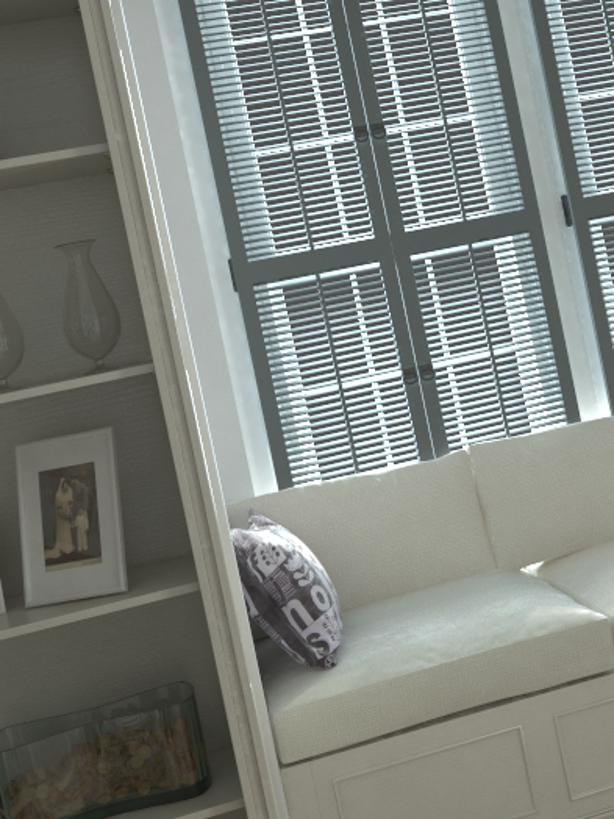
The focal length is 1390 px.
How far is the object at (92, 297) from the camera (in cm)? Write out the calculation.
Edge pixels: (83, 240), (95, 370)
Physical size ~ 25.1 cm
Apparent size = sqrt((95 - 83)**2 + (370 - 240)**2) = 131 px
Distance from the camera = focal length * physical size / apparent size = 1390 * 25.1 / 131 = 266.3 cm
